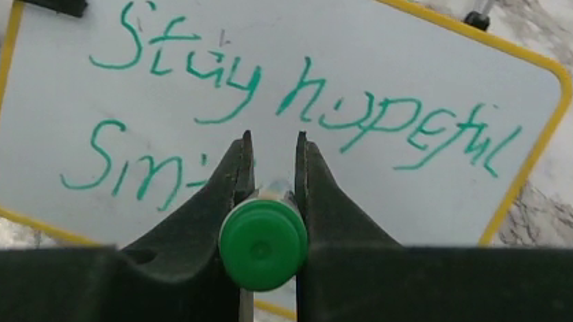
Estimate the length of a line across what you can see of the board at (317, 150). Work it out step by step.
Real span ≈ 29.5 cm
Opposite edges: (9, 31), (500, 221)
Apparent span = √((500 − 9)² + (221 − 31)²) = 526 px
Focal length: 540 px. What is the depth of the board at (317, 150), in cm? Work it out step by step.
Depth = focal length × real span ÷ apparent span = 540 × 29.5 ÷ 526 = 30.3 cm
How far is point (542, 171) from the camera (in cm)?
40.9
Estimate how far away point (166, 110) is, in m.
0.300
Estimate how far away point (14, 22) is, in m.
0.287
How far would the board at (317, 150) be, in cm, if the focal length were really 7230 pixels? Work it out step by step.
Depth = focal length × real span ÷ apparent span = 7230 × 29.5 ÷ 526 = 405.5 cm
